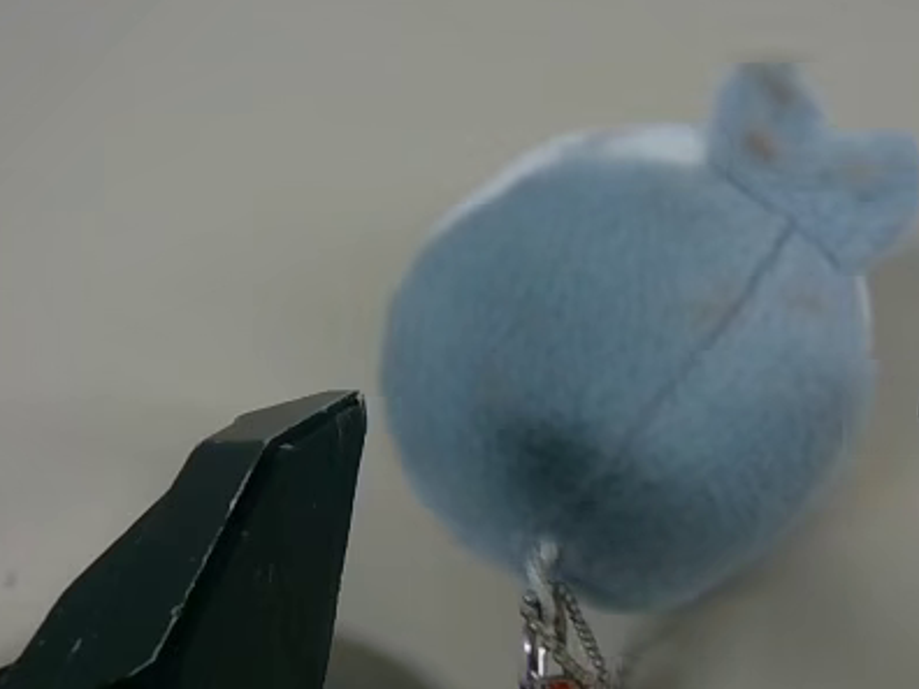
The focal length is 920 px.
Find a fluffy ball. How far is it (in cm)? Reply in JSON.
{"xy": [632, 376], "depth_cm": 12.3}
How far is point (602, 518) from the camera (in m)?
0.125
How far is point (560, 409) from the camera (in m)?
0.124
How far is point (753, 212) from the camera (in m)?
0.134
